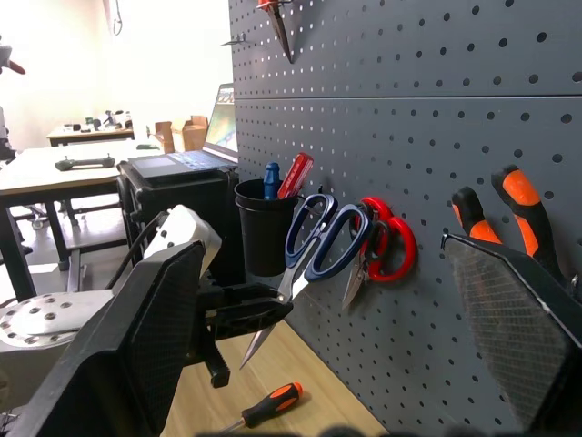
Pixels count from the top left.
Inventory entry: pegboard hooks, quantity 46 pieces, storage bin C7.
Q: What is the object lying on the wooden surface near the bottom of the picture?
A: It is a screwdriver with an orange-and-black handle.
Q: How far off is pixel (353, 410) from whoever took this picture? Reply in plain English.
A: Relative to the camera, pixel (353, 410) sits at a depth of 46.1 cm.
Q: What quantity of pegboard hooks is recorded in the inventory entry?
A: The recorded quantity is 46 pieces.
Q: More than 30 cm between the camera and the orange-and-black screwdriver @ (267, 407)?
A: yes
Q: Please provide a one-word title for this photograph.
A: Workshop
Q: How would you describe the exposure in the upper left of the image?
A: The upper-left background is very bright and appears overexposed.
